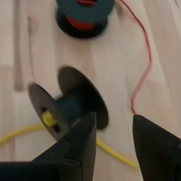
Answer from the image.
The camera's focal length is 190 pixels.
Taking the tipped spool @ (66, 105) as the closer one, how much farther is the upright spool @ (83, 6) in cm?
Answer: 6.2
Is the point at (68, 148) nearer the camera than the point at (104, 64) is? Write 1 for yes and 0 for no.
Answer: 1
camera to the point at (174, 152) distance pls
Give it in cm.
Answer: 6.4
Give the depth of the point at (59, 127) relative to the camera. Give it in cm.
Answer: 16.4
